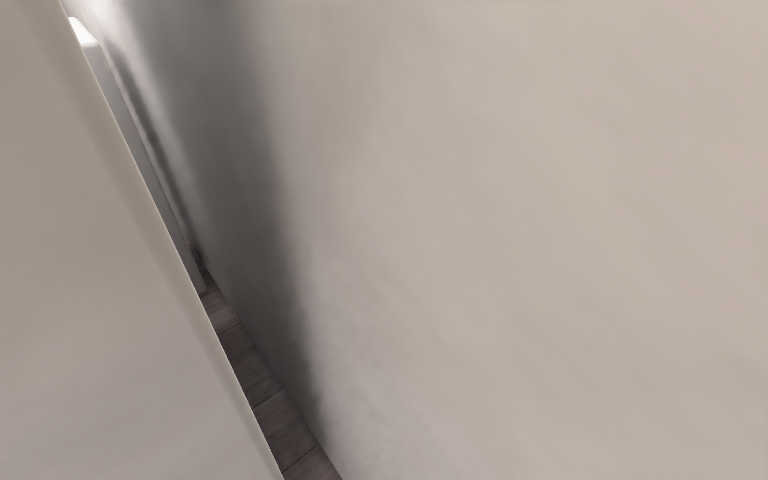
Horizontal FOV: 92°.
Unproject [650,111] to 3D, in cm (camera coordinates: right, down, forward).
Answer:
(13.0, -6.3, 18.1)

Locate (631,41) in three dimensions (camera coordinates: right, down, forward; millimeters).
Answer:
(117, -94, 175)

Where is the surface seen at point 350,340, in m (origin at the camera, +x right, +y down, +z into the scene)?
(-0.062, 0.187, 0.688)

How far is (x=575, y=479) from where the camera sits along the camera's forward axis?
1.121 ft

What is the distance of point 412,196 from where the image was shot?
1.175 feet

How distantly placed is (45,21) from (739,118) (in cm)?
44.8

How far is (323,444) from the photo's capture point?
151.5cm

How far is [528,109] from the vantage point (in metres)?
0.23

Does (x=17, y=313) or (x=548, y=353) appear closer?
(x=548, y=353)

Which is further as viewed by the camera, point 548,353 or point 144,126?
point 144,126

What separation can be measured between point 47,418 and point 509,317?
574 millimetres

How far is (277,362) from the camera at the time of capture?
158.1 centimetres

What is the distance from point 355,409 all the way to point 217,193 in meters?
0.72

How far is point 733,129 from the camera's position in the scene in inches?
6.30

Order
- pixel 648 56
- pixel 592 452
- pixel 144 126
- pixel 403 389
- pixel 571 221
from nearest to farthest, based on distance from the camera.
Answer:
pixel 648 56 → pixel 571 221 → pixel 592 452 → pixel 403 389 → pixel 144 126

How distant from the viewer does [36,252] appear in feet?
1.19

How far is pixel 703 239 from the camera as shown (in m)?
0.18

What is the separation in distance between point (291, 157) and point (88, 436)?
0.49m

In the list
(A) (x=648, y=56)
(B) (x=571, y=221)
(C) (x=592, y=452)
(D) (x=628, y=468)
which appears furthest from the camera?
(C) (x=592, y=452)

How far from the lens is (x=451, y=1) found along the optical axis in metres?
0.24

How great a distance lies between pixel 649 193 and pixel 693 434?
16.0 cm

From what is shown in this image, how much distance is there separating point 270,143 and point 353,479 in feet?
3.99
